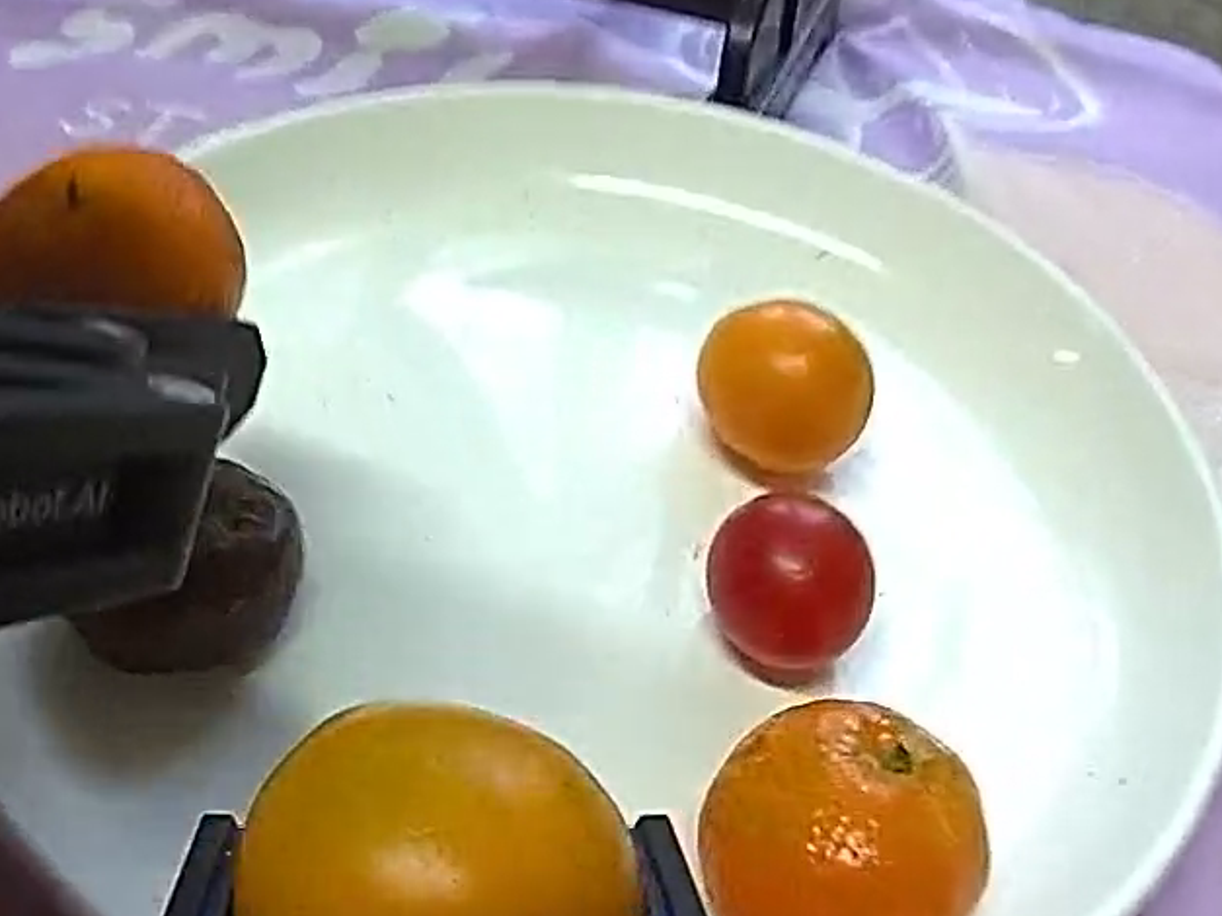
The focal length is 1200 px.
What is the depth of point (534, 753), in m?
0.11
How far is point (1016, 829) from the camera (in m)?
0.18
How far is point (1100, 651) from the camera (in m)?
0.20
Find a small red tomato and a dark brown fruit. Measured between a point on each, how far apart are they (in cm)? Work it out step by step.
Small red tomato: pixel (784, 568), depth: about 19.8 cm
Dark brown fruit: pixel (242, 577), depth: about 19.6 cm
Difference across the image: about 9.1 cm
Depth difference = 19.8 - 19.6 = 0.2 cm
Distance = sqrt(difference across the image^2 + depth difference^2) = sqrt(9.1^2 + 0.2^2) = 9.1 cm
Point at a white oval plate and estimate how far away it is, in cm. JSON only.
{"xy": [492, 287], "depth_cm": 28.5}
